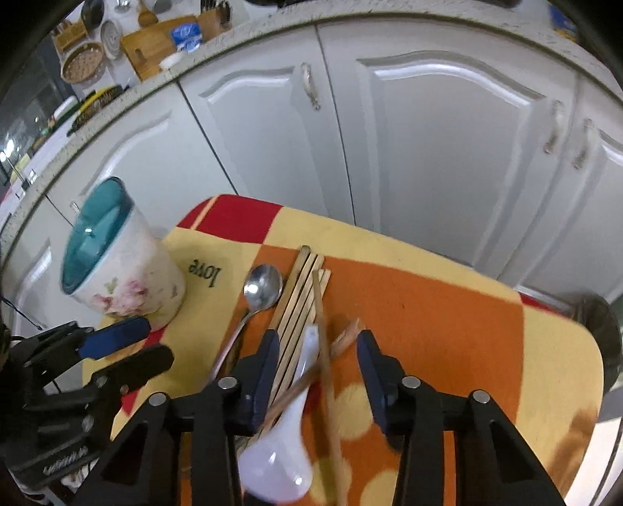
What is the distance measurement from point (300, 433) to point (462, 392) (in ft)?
0.394

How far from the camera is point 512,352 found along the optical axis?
134 millimetres

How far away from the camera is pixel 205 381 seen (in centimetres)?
18.2

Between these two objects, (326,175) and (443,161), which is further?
(326,175)

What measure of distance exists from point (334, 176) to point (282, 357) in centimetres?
49.7

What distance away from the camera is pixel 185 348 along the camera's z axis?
20.5 centimetres

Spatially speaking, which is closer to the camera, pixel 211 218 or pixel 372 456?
pixel 372 456

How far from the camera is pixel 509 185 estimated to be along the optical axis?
1.049 feet

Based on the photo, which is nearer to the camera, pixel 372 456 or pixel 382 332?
pixel 372 456

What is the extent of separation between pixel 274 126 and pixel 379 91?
0.903 ft

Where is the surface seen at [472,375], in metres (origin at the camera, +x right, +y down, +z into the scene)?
(0.116, 0.073, 0.138)

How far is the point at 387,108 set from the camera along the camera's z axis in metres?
0.340

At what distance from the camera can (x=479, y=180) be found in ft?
1.172

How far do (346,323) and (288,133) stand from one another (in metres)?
0.494

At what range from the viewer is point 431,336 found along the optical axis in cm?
16.2

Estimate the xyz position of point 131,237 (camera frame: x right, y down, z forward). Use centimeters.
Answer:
(-15.6, -3.3, 16.1)

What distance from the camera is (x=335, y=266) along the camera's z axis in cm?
21.6
